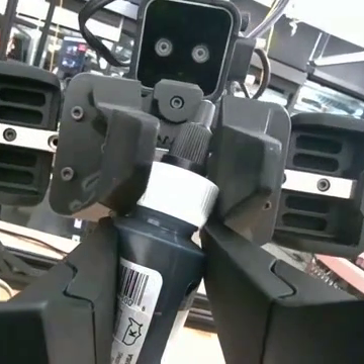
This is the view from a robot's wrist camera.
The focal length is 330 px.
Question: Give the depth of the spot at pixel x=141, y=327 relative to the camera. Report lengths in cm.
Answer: Close to 8.7 centimeters.

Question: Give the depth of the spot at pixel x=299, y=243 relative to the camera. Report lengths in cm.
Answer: Close to 15.9 centimeters.

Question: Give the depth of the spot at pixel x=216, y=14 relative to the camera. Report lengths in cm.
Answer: Close to 15.5 centimeters.

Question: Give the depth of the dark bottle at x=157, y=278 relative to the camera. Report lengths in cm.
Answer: Close to 8.6 centimeters.

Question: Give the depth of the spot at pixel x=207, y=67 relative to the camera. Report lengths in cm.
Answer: Close to 16.3 centimeters.

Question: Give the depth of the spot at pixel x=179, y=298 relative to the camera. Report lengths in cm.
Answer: Close to 9.0 centimeters.

